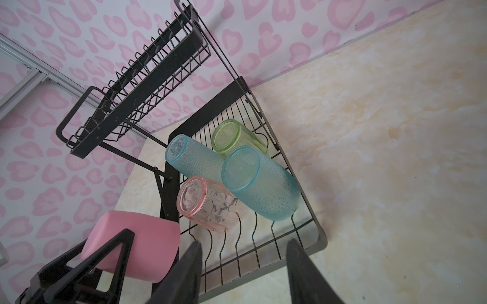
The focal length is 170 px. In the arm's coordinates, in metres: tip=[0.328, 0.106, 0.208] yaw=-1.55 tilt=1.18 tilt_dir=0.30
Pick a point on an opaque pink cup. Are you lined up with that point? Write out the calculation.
Opaque pink cup: pixel (148, 245)
Going straight down, the gripper lands at: (324, 272)
Error right in the image ≈ -0.192 m
Error up in the image ≈ 0.026 m
Image right, in the arm's axes = (cos(yaw), sin(yaw)) = (cos(-1.55), sin(-1.55)) = (0.021, -1.000)
Image up, in the arm's axes = (-sin(yaw), cos(yaw)) = (1.000, 0.021)
Move = error right * image right + error up * image up = -0.192 * (0.021, -1.000) + 0.026 * (1.000, 0.021) = (0.022, 0.193) m
New position = tip + move = (0.328, 0.106) + (0.022, 0.193) = (0.350, 0.299) m
Length of the move = sqrt(0.022^2 + 0.193^2) = 0.194 m
Lined up (within 0.02 m)? 0.194 >= 0.02, so no
